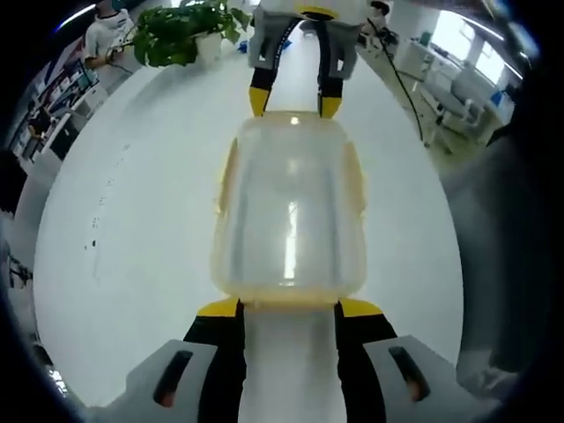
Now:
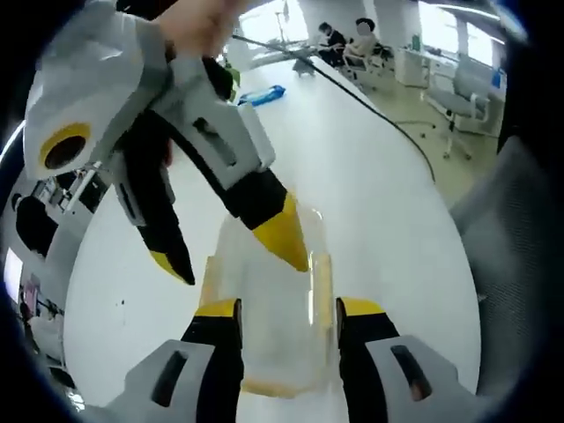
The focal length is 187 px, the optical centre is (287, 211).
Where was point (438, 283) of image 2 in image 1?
[430, 234]
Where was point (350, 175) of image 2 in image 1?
[354, 125]
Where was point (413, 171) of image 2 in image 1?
[410, 137]
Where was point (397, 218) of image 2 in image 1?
[396, 170]
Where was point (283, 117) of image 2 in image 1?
[287, 66]
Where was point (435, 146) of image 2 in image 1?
[418, 133]
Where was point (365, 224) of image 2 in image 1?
[368, 168]
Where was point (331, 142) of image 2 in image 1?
hidden
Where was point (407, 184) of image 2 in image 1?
[405, 146]
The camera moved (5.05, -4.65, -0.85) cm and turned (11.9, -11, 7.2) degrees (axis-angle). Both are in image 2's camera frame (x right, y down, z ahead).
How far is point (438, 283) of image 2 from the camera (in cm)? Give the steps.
Same point in image 1: (430, 234)
Lens distortion: too large to triangulate
Estimated depth ≈ 16.0 cm
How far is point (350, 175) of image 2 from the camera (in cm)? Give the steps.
Same point in image 1: (354, 125)
Lens distortion: too large to triangulate
Estimated depth ≈ 29.0 cm
